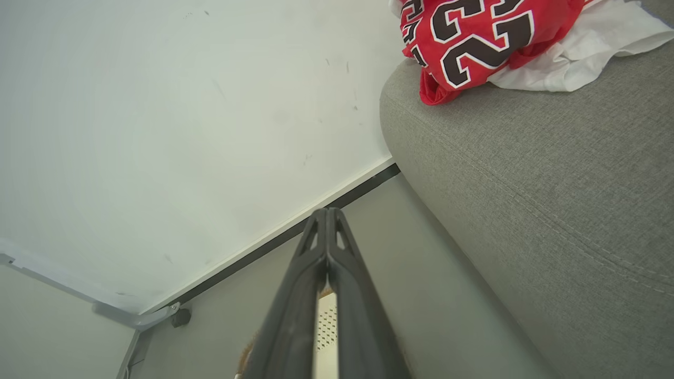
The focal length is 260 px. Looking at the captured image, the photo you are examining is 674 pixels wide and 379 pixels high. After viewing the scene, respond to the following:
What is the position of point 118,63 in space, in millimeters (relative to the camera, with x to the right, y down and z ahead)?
(-453, -302, 492)

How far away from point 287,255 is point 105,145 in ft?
1.808

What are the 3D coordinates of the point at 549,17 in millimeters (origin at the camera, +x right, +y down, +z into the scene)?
(167, -152, 186)

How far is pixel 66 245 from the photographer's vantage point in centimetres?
71.7

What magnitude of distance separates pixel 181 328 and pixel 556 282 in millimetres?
1056

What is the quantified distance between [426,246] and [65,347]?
106.6 centimetres

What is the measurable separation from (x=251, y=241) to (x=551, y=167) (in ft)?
2.621

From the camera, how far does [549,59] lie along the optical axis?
0.216 metres

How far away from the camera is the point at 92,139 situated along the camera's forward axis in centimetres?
56.6

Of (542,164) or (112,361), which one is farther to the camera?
(112,361)

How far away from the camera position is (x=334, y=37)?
0.534 meters

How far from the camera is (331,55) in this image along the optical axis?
0.553m

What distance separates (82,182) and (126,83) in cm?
30.5

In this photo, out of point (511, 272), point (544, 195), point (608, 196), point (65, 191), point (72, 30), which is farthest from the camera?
point (65, 191)

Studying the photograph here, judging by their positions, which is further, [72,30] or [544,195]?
[72,30]

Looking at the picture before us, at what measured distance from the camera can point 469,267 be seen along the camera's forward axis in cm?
50.6

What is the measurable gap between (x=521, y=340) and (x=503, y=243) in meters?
0.274

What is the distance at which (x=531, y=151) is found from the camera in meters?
0.211

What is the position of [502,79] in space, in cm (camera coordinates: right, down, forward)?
(17.0, -13.5, 25.3)

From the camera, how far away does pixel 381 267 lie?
0.615 m

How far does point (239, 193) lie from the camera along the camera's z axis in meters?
0.720

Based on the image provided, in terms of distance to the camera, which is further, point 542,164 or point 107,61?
point 107,61

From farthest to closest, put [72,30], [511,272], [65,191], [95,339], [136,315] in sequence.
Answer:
[136,315] → [95,339] → [65,191] → [72,30] → [511,272]
